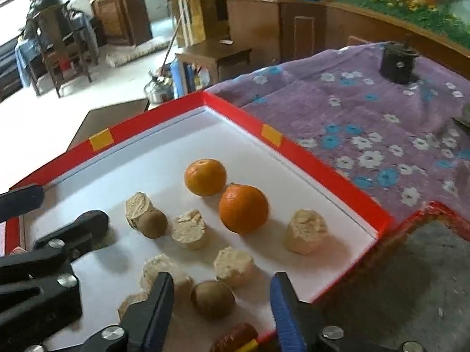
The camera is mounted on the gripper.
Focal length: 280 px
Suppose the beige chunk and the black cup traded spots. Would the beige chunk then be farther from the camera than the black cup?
Yes.
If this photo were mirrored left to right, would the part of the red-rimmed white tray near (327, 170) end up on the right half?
No.
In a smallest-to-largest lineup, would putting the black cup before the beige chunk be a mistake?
Yes.
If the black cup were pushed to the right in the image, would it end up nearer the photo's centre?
No.
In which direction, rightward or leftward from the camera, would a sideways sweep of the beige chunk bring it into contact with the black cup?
Rightward.
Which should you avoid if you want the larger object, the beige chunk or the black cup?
The beige chunk.
